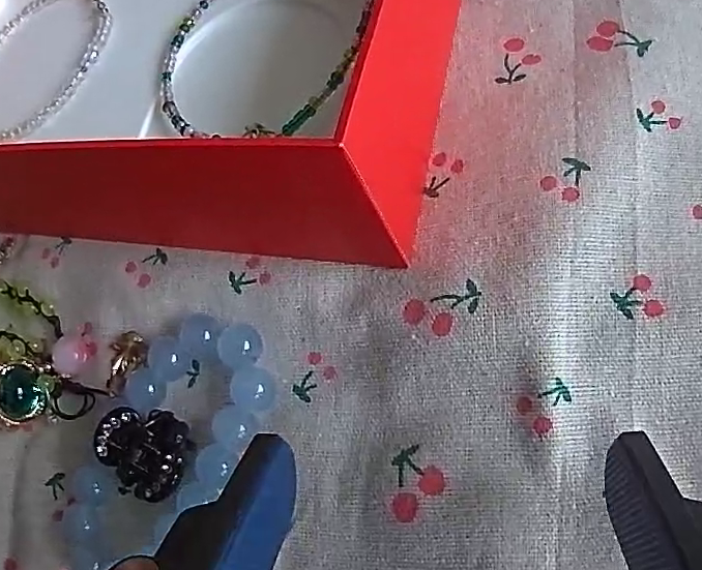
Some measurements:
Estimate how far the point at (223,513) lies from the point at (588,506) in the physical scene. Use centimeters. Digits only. 7.9
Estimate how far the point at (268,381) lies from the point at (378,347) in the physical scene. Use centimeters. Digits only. 3.0
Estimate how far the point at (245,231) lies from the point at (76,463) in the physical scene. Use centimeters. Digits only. 8.7
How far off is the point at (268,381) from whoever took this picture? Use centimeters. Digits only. 16.0
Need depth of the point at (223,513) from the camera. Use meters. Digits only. 0.093
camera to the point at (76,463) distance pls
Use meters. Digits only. 0.170
